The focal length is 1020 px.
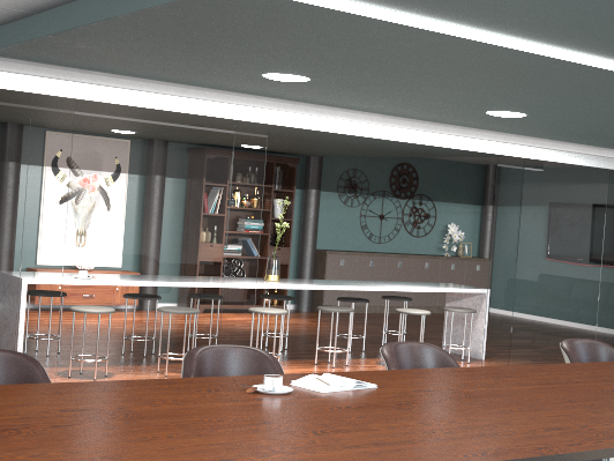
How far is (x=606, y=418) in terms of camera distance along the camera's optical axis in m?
3.51

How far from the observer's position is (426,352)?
4854mm

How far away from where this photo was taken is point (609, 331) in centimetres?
850

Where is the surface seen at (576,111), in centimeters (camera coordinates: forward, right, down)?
(579, 155, -68)

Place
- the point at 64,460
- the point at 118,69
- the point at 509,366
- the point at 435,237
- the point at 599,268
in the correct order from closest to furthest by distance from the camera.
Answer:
the point at 64,460 < the point at 509,366 < the point at 118,69 < the point at 599,268 < the point at 435,237

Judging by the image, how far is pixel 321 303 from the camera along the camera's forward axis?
13.5 meters

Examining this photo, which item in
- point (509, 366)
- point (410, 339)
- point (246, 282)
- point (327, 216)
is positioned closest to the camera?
point (509, 366)

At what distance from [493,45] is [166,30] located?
1.32 meters

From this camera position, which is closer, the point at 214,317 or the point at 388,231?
the point at 214,317

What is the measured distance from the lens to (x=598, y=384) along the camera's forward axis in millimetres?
4288

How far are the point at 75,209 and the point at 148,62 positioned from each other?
1.12m

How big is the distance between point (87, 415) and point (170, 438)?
1.16 feet

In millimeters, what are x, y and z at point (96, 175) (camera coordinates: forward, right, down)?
(6012, -1209, -319)

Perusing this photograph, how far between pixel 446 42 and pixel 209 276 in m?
2.97

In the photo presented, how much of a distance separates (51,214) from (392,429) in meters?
3.32

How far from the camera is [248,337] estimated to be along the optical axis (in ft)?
21.8

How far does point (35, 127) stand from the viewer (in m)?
5.81

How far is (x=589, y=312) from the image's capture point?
835 centimetres

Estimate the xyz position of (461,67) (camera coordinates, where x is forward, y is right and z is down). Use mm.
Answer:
(4497, 683, -721)

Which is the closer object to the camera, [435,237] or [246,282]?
[246,282]

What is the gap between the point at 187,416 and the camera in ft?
10.2

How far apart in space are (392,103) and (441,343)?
537 centimetres

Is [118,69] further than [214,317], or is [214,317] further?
[214,317]
